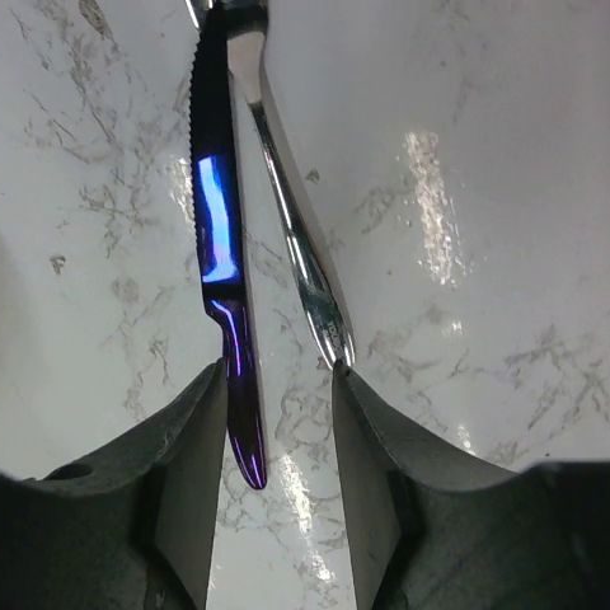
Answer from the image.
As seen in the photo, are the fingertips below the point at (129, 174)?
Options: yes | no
yes
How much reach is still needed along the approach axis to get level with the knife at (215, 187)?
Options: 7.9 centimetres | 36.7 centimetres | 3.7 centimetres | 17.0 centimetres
7.9 centimetres
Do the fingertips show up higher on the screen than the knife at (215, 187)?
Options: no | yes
no
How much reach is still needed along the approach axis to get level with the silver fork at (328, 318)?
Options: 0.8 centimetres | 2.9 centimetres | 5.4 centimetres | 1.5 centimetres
5.4 centimetres
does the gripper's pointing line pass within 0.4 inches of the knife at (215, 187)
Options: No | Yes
No
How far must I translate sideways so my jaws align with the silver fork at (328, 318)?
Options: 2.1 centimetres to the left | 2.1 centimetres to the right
2.1 centimetres to the right
